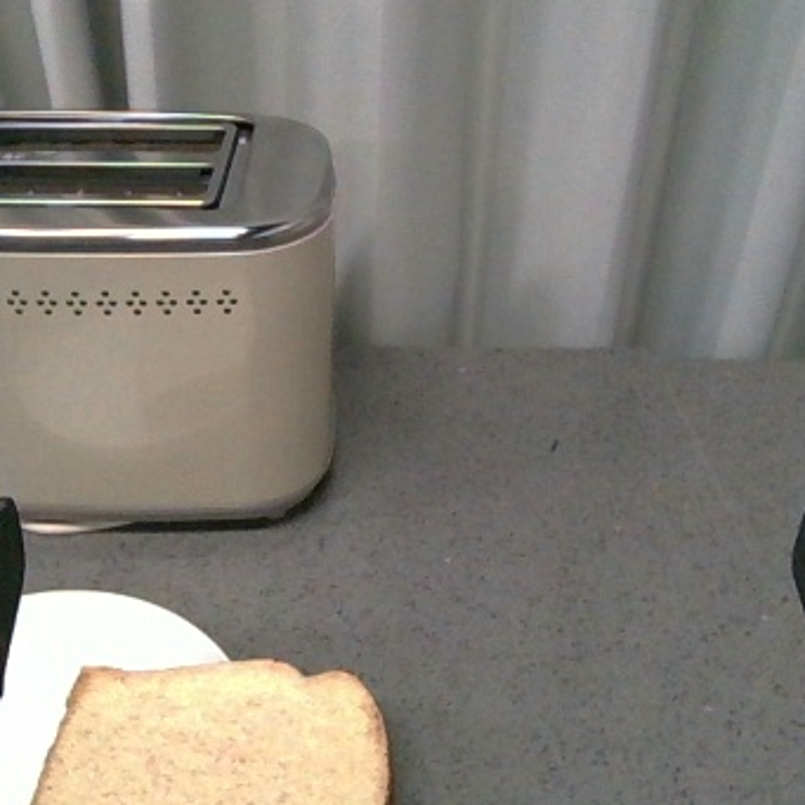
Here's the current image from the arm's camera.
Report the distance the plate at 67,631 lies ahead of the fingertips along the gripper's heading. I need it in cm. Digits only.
22.5
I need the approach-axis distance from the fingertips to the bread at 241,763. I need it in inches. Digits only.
5.7
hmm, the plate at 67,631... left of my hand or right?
left
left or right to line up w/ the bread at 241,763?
left
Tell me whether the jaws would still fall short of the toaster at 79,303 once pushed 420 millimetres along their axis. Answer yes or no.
No.
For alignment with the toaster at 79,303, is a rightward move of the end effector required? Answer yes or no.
No.
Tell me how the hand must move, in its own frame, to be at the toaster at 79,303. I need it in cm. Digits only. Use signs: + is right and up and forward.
[-11.3, -13.6, 28.8]
